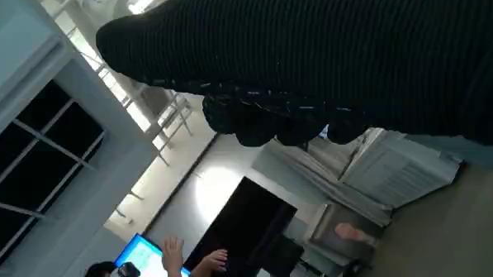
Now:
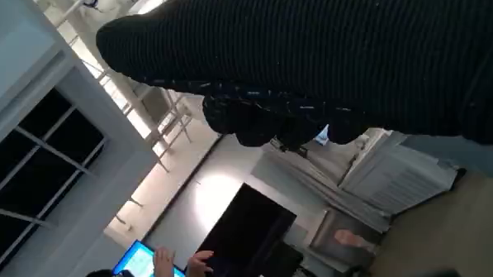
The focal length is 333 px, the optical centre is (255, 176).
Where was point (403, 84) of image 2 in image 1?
on the gripper
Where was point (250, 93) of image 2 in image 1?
on the gripper
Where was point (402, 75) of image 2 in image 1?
on the gripper
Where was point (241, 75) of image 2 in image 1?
on the gripper
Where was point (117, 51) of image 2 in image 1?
on the gripper
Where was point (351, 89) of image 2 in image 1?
on the gripper
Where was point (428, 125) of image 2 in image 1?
on the gripper
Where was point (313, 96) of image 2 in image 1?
on the gripper
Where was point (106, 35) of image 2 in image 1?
on the gripper
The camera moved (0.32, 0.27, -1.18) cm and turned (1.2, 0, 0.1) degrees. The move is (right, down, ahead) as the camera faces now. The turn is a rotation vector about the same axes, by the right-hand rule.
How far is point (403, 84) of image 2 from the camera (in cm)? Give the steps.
In image 1: it moves with the camera, so can't triangulate
Depth ≈ 6.3 cm
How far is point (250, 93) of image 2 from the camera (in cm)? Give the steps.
In image 1: it moves with the camera, so can't triangulate
Depth ≈ 7.8 cm
